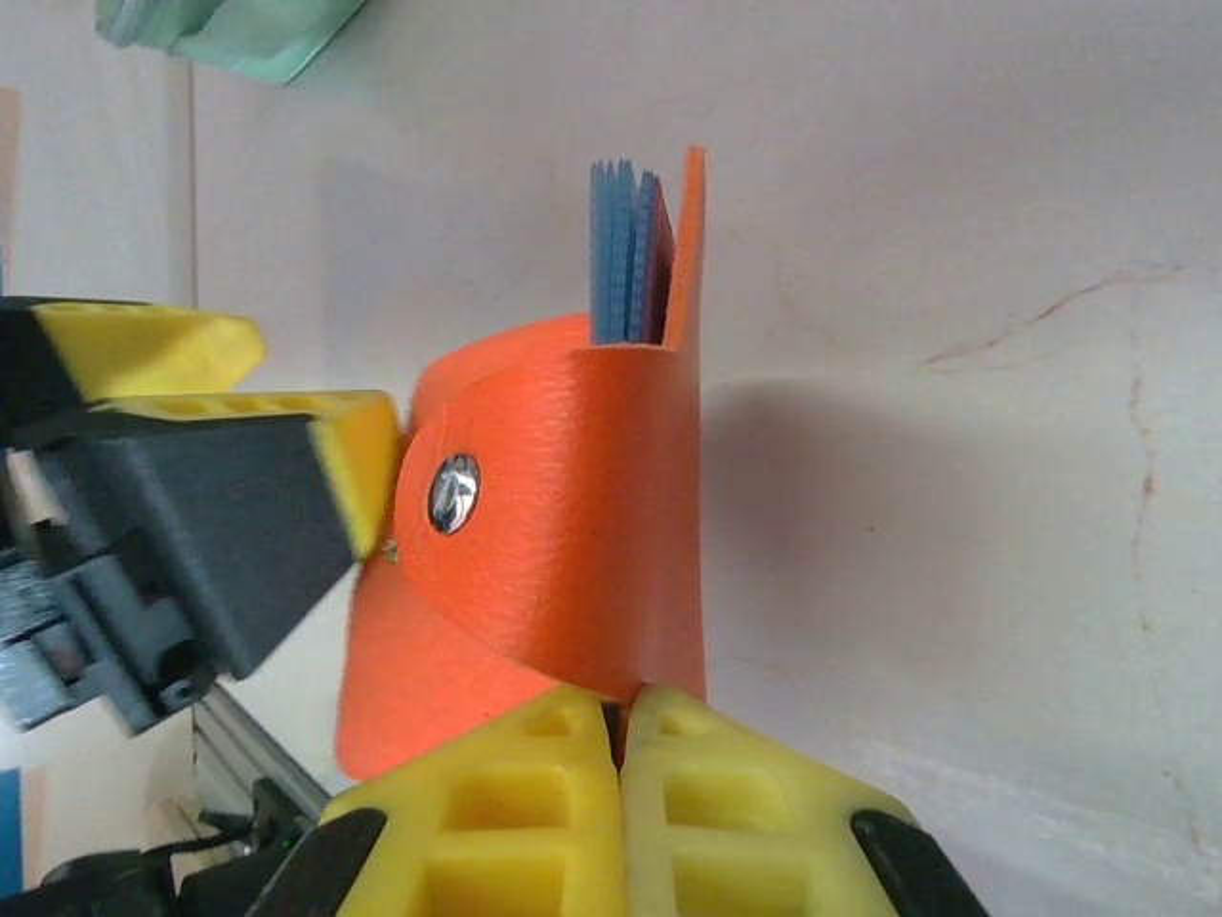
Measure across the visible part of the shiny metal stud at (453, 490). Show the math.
Real size ≈ 1.0 cm
Edges: (443, 533), (463, 454)
Size in pixels = sqrt((463 - 443)^2 + (533 - 454)^2) = 81 px
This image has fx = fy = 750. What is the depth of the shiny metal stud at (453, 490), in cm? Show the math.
Depth = focal length * real size / size in pixels = 750 * 1.0 / 81 = 9.3 cm
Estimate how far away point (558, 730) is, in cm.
8.2
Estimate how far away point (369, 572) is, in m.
0.17
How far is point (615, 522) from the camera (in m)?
0.09
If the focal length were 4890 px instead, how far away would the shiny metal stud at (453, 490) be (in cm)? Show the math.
Depth = focal length * real size / size in pixels = 4890 * 1.0 / 81 = 60.4 cm
